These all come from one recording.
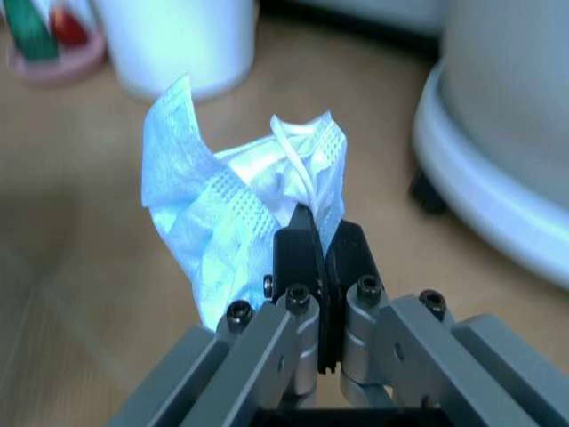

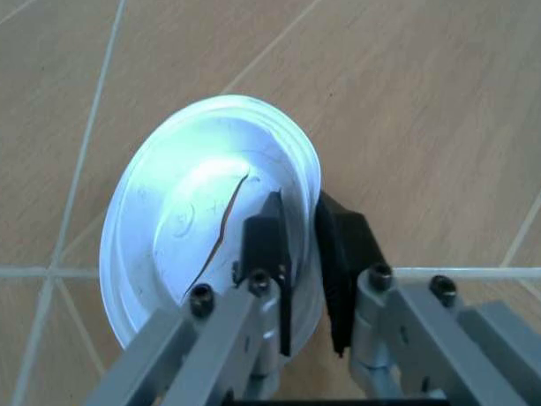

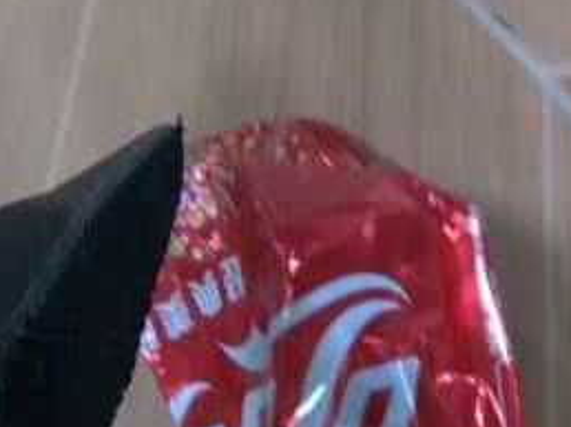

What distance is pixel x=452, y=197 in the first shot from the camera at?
about 38.6 cm
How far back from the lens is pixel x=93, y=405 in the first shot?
about 31.4 cm
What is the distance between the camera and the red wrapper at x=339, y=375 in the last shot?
about 15.8 cm
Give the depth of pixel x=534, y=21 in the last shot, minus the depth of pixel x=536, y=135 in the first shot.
-9.0 cm
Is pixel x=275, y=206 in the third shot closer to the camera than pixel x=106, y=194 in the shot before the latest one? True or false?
false
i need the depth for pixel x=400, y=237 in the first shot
about 45.1 cm
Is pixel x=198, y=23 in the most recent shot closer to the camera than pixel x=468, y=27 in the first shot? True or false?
true
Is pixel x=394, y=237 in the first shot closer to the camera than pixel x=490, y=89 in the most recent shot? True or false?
false
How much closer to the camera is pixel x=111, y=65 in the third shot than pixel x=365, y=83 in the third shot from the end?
47.6 cm
